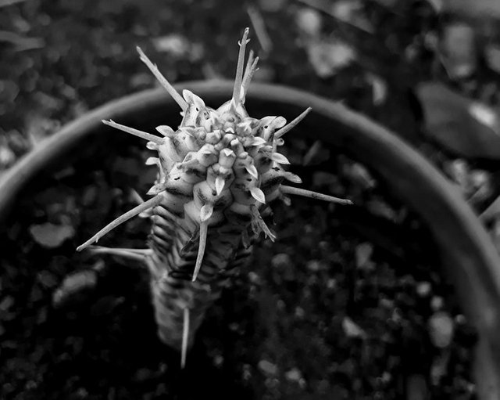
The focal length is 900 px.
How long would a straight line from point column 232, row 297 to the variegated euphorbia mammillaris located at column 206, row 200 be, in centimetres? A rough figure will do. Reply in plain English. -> Around 11 cm, point to point.
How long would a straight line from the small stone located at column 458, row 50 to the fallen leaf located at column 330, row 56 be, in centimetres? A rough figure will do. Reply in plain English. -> Around 6 cm, point to point.
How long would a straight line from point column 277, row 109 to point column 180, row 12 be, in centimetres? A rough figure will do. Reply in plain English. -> Around 10 cm, point to point.
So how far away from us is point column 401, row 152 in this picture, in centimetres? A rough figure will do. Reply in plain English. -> Maybe 35 cm.
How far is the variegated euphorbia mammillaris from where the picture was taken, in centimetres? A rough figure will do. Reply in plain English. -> The variegated euphorbia mammillaris sits about 23 cm away.
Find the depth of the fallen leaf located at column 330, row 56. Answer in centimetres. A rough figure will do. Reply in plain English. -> Its depth is about 42 cm.
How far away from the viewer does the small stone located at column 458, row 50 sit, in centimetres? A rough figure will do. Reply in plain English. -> 42 cm from the camera.
